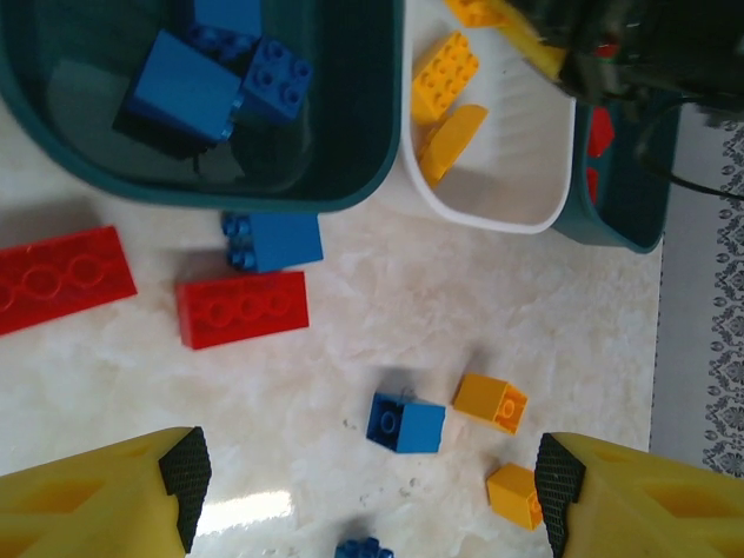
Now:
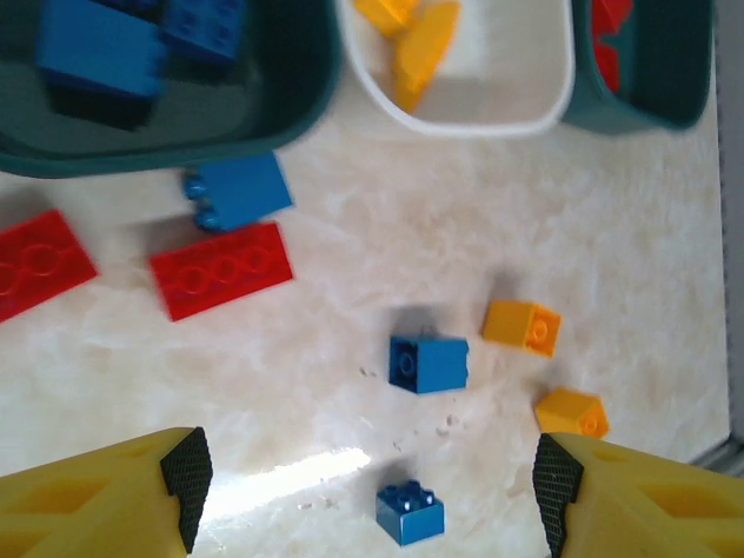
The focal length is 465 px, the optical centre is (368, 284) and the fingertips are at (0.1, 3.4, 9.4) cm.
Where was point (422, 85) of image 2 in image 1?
[444, 173]
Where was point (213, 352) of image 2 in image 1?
[216, 384]
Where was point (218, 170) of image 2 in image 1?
[267, 219]
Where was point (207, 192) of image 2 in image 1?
[250, 234]
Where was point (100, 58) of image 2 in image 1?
[189, 100]
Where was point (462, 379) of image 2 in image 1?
[435, 444]
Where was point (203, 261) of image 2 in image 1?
[229, 297]
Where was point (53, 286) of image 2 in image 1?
[91, 298]
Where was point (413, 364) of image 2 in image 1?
[395, 423]
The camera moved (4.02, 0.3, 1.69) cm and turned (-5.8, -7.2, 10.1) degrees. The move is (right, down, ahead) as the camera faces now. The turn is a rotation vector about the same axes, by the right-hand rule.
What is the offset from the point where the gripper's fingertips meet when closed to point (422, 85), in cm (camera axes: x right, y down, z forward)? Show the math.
Same point in image 1: (444, 173)
Lens distortion: small
Corrected for the turn = (444, 173) rotated by (5.8, 7.2, -10.1) degrees = (482, 100)
Disparity in x = 482 - 422 = 60 px
Pixels from centre = 482 - 368 = 114 px
Depth = (focal length * move right - pixels from centre * move ahead) / disparity = (465 * 4.02 - 114 * 1.69) / 60 = (1869.3 - 192.66) / 60 = 1676.64 / 60 = 27.9 cm
Right of the camera = (x - centre x) * depth / focal length = (422 - 368) * 27.9 / 465 = 3.2 cm
Down from the camera = (y - centre y) * depth / focal length = (85 - 284) * 27.9 / 465 = -11.9 cm
From the fingertips = (right, down, depth) - fingertips = (3.2, -11.9, 27.9) - (0.1, 3.4, 9.4) = (3.1, -15.3, 18.5) cm
Between the fingers? no
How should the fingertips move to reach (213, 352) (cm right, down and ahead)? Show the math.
Same point in image 1: (216, 384)
Lens distortion: small
Corrected for the turn = (216, 384) rotated by (5.8, 7.2, -10.1) degrees = (295, 352)
Disparity in x = 295 - 213 = 82 px
Pixels from centre = 295 - 368 = -73 px
Depth = (focal length * move right - pixels from centre * move ahead) / disparity = (465 * 4.02 - (-73) * 1.69) / 82 = (1869.3 - (-123.37)) / 82 = 1992.67 / 82 = 24.3 cm
Right of the camera = (x - centre x) * depth / focal length = (213 - 368) * 24.3 / 465 = -8.1 cm
Down from the camera = (y - centre y) * depth / focal length = (352 - 284) * 24.3 / 465 = 3.6 cm
From the fingertips = (right, down, depth) - fingertips = (-8.1, 3.6, 24.3) - (0.1, 3.4, 9.4) = (-8.2, 0.2, 14.9) cm
Between the fingers? no
